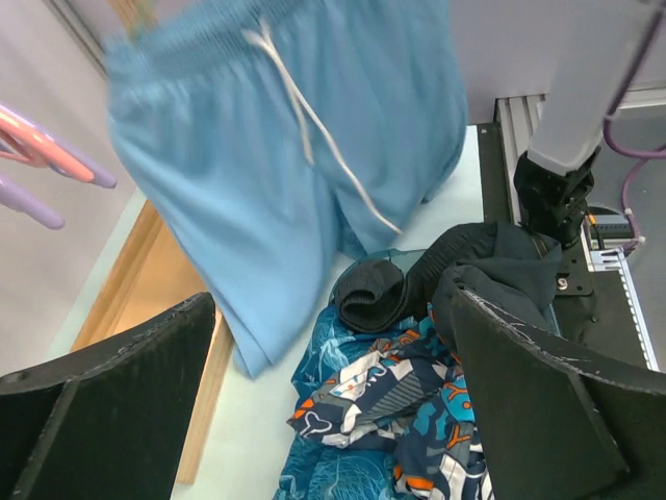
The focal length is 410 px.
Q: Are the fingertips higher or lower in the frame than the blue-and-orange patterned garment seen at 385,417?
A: Higher.
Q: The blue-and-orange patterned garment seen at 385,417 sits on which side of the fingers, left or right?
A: Right.
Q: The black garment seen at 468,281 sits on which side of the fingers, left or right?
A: Right.
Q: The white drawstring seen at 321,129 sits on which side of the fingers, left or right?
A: Left.
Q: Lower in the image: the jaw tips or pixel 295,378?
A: Pixel 295,378.
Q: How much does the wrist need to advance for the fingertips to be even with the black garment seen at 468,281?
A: 13.6 cm.
